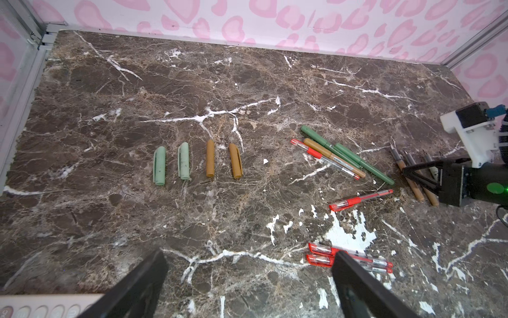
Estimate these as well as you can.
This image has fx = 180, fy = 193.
(1) Gripper needs to go left or right to reach the single red pen?
Solution: right
(2) how far do the fingers have to go forward to get to the single red pen
Solution: roughly 197 millimeters
